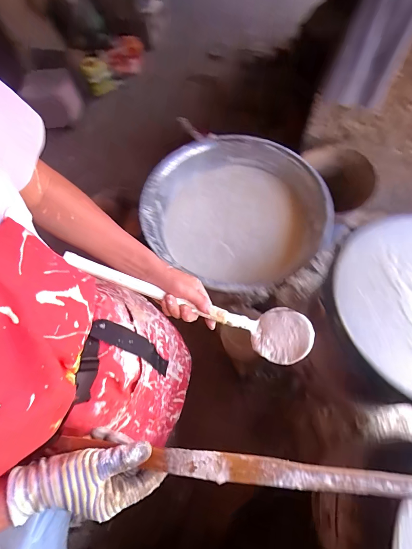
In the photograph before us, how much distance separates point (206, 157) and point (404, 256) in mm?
688

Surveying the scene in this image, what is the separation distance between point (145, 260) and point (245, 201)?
56.8 cm

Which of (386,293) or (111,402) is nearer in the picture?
(111,402)

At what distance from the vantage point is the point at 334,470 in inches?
12.44

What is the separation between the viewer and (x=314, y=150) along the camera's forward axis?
129.5 centimetres

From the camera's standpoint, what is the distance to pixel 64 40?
2.222 metres

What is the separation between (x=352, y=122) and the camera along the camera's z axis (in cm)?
121.6

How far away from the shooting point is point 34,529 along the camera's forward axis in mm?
628

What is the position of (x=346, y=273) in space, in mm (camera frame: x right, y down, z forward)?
(275, -3, 606)

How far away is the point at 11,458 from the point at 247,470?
227 millimetres

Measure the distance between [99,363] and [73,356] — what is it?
0.083 meters

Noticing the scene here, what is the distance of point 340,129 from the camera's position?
128.1 centimetres

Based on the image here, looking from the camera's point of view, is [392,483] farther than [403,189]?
No

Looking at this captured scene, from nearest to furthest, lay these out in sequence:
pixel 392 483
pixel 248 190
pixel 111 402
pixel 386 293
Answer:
pixel 392 483 → pixel 111 402 → pixel 386 293 → pixel 248 190

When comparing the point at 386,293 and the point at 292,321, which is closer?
the point at 292,321

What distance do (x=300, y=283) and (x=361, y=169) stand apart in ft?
1.927

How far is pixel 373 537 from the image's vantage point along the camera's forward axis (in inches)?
22.69

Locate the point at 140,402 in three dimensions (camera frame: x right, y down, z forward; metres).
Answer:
(-0.106, 0.206, 0.497)

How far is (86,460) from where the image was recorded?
12.76 inches

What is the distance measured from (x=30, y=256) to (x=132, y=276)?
0.207 meters

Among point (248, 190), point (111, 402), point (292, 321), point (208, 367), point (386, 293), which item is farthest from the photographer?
point (208, 367)

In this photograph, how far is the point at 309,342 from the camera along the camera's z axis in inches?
19.91

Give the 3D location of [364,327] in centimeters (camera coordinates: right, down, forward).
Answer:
(29.2, 9.8, 57.0)
